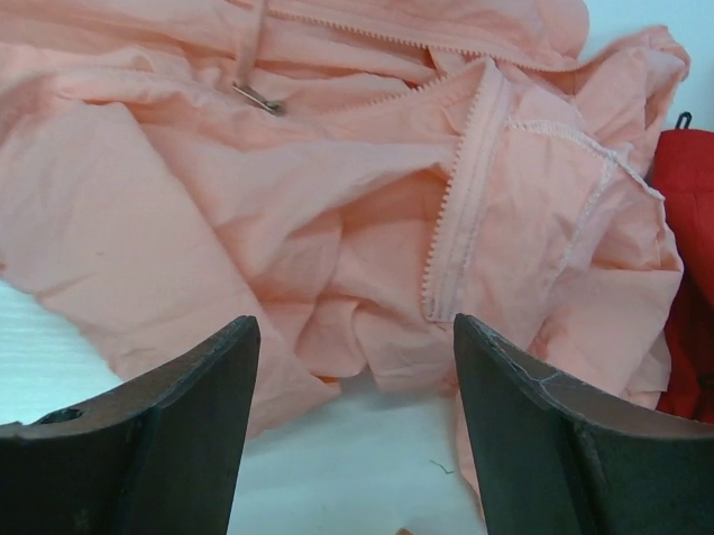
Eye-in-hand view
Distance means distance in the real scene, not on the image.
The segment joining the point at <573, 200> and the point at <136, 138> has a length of 7.6 in.
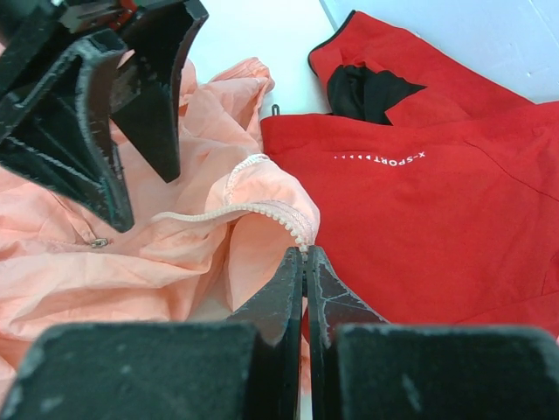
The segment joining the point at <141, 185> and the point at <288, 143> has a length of 6.3 in.
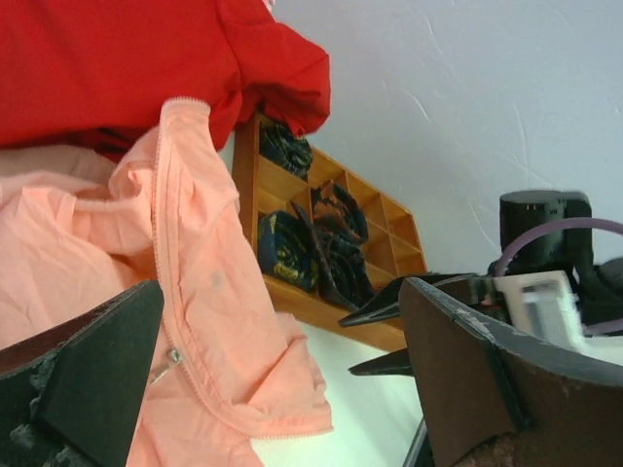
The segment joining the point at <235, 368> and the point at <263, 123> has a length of 13.0 in.
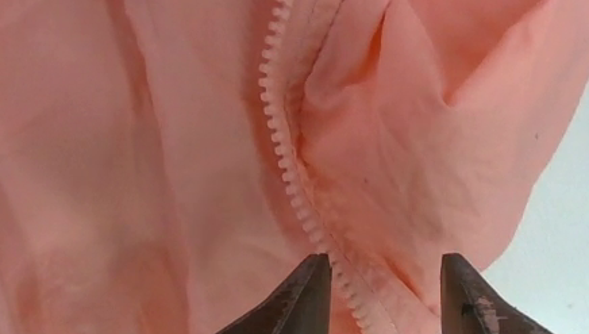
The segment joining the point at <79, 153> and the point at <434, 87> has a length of 3.6 in.
